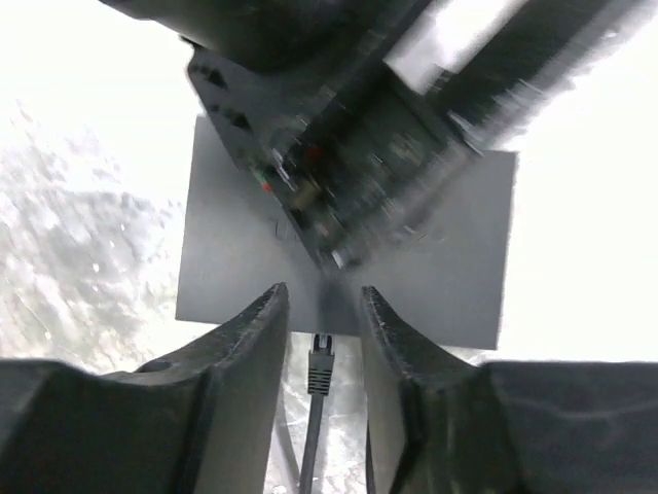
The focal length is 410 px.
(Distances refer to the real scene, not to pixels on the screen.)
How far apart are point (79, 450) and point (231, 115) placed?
3.72 inches

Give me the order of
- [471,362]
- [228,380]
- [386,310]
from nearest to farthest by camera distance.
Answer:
[228,380]
[386,310]
[471,362]

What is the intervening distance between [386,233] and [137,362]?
0.579 ft

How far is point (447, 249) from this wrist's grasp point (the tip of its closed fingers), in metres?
0.079

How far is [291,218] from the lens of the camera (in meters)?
0.119

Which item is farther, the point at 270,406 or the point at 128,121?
the point at 128,121

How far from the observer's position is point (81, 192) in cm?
21.7

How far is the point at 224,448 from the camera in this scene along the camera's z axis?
0.076 meters

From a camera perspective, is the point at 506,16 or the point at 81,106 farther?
the point at 81,106

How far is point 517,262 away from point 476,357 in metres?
0.058

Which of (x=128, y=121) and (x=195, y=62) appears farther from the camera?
(x=128, y=121)

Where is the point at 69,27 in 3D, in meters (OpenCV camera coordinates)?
(-0.145, -0.118, 0.217)

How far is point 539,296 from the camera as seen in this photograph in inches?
8.89

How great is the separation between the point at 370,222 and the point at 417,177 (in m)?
0.017

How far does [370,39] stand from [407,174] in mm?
32

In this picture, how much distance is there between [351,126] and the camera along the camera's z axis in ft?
0.359

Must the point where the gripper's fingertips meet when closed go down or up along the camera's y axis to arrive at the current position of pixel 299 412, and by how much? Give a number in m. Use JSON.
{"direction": "down", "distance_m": 0.073}

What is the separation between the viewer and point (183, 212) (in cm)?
21.9

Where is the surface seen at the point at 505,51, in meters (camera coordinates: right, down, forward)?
(0.038, -0.043, 0.090)

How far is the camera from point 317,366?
0.676 feet

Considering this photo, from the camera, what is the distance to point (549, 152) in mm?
226

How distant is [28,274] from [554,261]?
290 millimetres

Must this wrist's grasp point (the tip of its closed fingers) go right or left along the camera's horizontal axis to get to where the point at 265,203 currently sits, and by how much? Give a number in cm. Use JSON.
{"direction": "left", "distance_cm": 2.9}

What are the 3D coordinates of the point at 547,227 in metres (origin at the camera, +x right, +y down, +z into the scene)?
(0.118, -0.010, 0.226)

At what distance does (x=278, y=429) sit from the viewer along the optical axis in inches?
8.69

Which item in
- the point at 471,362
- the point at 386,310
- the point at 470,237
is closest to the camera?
the point at 386,310

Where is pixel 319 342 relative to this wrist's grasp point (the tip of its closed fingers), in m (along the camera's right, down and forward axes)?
(-0.004, 0.031, 0.059)
